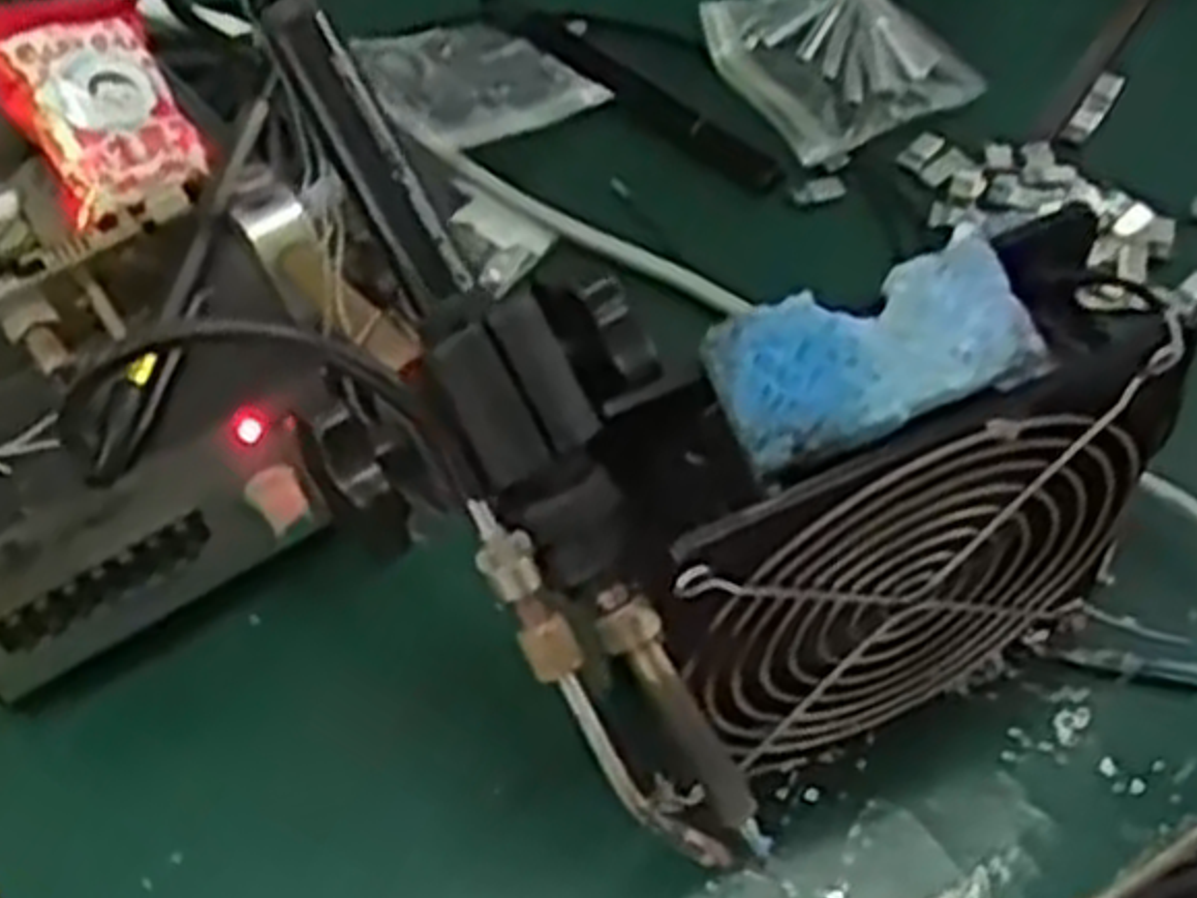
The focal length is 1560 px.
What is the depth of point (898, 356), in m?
0.295
